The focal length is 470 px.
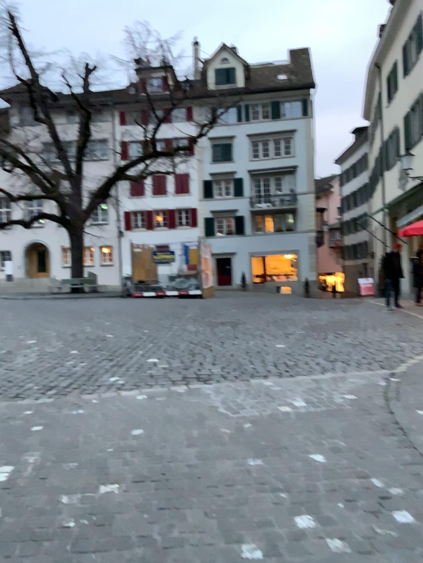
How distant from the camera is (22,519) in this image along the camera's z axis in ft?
7.97

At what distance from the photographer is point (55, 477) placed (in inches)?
114

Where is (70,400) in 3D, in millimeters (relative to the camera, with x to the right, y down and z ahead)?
(-1326, 1185, 4461)

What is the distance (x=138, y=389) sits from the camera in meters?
4.78

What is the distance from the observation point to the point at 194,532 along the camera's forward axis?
2.28m

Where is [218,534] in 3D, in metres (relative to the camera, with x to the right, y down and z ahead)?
(0.04, 1.25, 2.26)

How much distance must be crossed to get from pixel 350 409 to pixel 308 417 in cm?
43

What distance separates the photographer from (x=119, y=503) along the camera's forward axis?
2566 mm

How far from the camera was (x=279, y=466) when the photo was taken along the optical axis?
9.88ft

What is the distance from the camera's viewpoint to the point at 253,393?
15.0 ft

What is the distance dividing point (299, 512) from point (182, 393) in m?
2.29

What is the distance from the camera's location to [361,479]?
9.26 feet

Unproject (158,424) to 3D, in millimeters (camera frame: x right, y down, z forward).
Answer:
(-419, 1204, 3797)

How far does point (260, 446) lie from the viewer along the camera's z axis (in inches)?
131

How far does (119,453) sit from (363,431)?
183 centimetres
